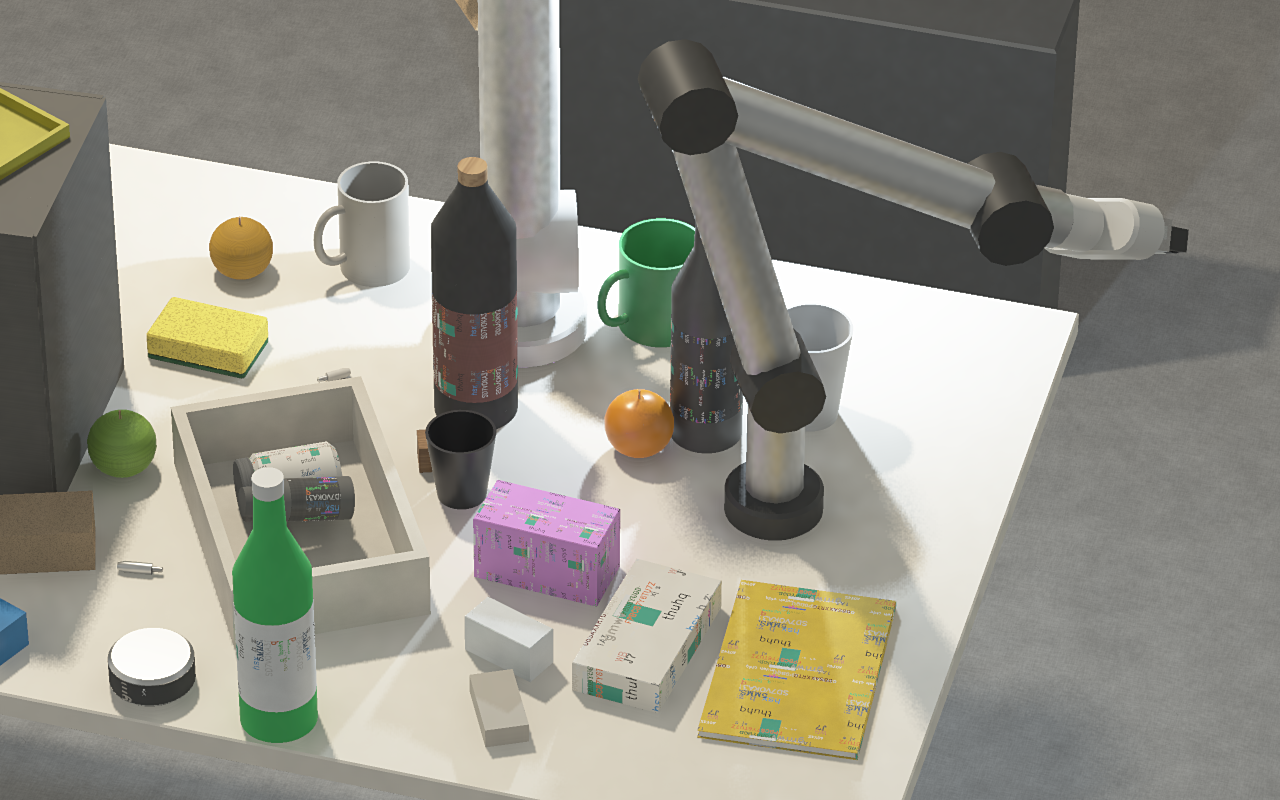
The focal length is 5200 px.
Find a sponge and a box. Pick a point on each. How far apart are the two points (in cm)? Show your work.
Sponge: pixel (207, 337), depth ~ 548.6 cm
Box: pixel (646, 635), depth ~ 510.8 cm
Offset in the image plane ~ 55.0 cm
Depth offset = 548.6 - 510.8 = 37.8 cm
Distance = sqrt(offset in the image plane**2 + depth offset**2) = sqrt(55.0**2 + 37.8**2) = 66.7 cm
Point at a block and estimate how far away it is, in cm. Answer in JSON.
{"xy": [499, 708], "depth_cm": 504.4}
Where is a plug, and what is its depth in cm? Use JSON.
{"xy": [138, 567], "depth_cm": 522.5}
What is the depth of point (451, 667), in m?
5.124
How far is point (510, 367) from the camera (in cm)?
538.7
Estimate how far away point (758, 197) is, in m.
6.760
